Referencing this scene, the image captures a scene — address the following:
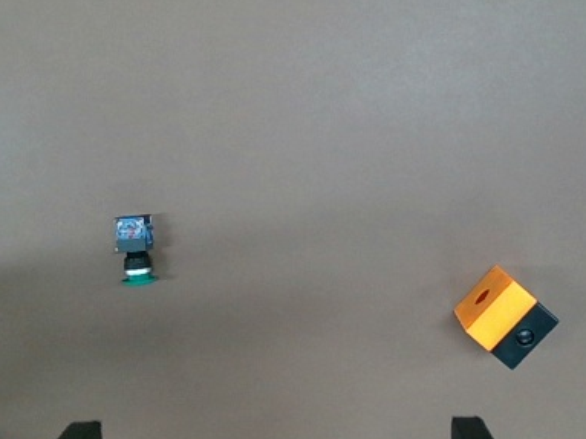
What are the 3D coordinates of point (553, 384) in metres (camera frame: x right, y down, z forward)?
(0.302, 0.192, 0.673)

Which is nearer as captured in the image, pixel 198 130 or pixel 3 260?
pixel 198 130

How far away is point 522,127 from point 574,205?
4.13 inches

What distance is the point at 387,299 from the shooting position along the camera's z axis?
2.220 feet

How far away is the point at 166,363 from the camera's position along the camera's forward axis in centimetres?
71.3

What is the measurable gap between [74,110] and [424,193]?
1.333 feet

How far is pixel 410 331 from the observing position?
26.76 inches

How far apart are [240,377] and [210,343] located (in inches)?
2.14

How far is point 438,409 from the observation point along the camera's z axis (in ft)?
2.27

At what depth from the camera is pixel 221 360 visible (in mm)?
707

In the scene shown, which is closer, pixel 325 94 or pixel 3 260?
pixel 325 94

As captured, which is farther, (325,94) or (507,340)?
(325,94)

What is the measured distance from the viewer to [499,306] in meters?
0.59

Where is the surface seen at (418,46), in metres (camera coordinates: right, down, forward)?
(0.136, -0.187, 0.632)

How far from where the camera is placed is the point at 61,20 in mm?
665

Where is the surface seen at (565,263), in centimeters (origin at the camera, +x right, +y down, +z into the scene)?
(30.6, 5.0, 65.1)

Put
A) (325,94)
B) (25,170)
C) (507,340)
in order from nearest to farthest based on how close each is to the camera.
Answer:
(507,340) < (325,94) < (25,170)

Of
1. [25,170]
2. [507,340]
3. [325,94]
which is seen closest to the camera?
[507,340]

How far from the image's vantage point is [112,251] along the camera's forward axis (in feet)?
2.29

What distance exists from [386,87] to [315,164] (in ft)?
0.37

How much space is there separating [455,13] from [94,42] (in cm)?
39.8

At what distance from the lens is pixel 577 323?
66.0 centimetres

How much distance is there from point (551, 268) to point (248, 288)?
1.131ft
